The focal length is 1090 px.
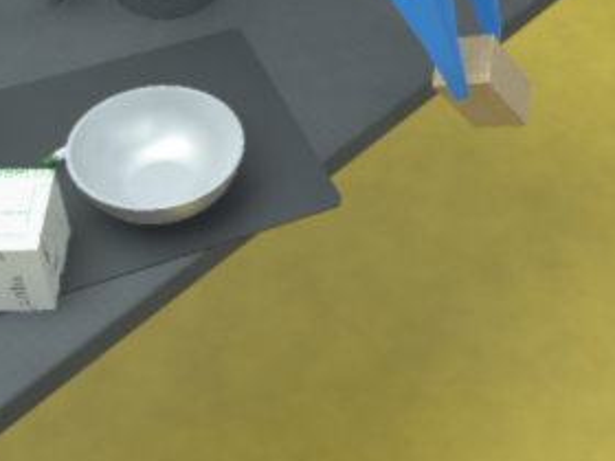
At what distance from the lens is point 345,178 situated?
5.905 ft

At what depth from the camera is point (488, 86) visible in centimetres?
73.9

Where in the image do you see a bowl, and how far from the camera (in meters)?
(154, 154), 0.856 meters

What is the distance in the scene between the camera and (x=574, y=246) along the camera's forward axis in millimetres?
1696

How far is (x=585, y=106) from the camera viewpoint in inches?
75.16

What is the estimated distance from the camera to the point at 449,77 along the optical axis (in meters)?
0.732

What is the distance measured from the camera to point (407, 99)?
911 millimetres

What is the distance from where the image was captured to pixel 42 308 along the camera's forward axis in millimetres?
761
